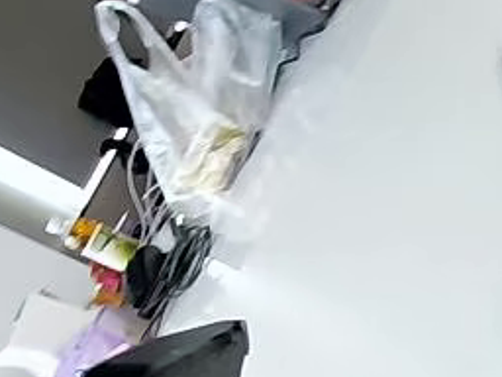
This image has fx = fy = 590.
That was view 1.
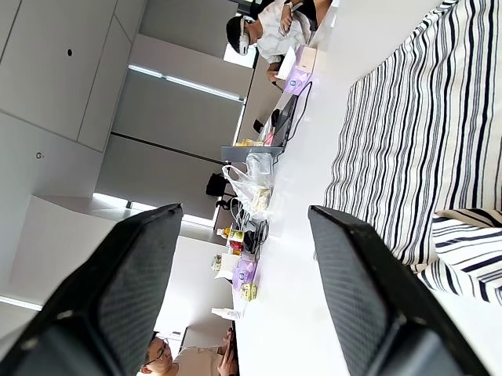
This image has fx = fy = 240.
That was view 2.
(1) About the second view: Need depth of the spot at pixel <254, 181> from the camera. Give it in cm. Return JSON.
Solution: {"answer_cm": 94.5}
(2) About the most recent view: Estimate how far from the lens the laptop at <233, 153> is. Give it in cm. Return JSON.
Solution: {"answer_cm": 98.0}
